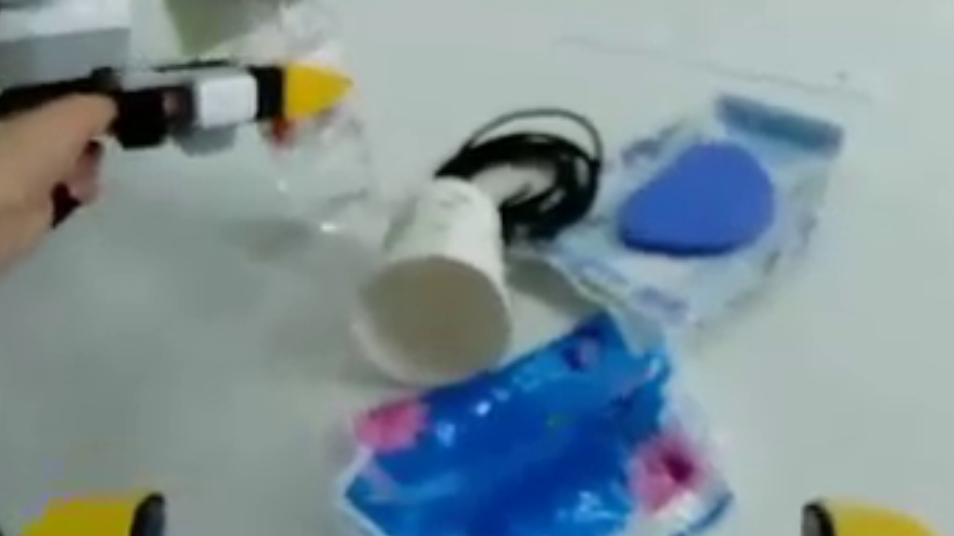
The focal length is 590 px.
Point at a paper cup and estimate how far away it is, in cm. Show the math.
Location: (439, 280)
Endpoints: (357, 288), (504, 274)
Span in the image = sqrt((504 - 357)^2 + (288 - 274)^2) = 148 px
Physical span: about 6.0 cm
Depth = focal length * physical span / span in the image = 590 * 6.0 / 148 = 23.9 cm
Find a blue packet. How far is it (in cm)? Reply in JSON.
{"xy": [528, 467], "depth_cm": 19.8}
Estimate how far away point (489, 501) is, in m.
0.196
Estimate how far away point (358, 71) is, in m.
0.539
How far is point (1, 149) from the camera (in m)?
0.178
